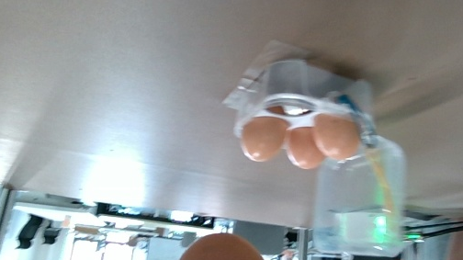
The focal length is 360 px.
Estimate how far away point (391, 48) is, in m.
0.242
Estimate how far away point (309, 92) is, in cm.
26.6
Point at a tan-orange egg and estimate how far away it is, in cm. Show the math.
Pixel: (336, 136)
Edge pixels: (313, 136), (358, 136)
Size in the image = 358 - 313 = 45 px
Physical size ≈ 3.6 cm
Depth = focal length * physical size / size in the image = 360 * 3.6 / 45 = 28.8 cm
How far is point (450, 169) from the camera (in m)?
0.494
